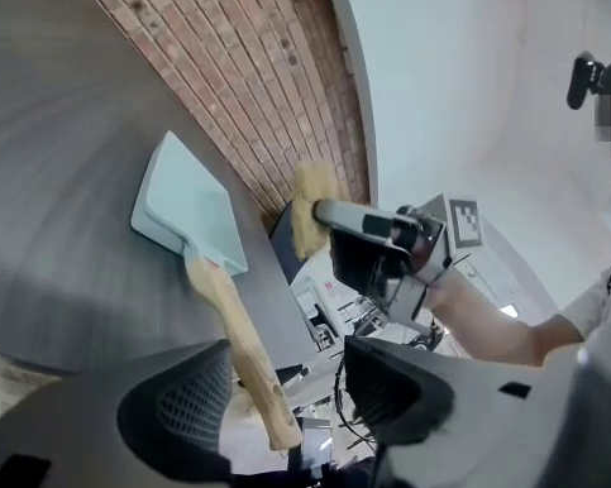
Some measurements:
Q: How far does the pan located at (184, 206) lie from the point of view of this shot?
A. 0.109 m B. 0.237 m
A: B
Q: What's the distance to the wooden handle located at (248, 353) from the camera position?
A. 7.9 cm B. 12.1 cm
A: B
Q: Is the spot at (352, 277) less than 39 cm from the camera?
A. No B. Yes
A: B
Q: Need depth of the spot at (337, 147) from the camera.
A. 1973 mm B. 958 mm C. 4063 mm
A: B
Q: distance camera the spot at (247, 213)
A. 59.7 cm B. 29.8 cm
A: A
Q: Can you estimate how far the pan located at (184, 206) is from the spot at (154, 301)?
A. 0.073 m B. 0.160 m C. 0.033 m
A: B
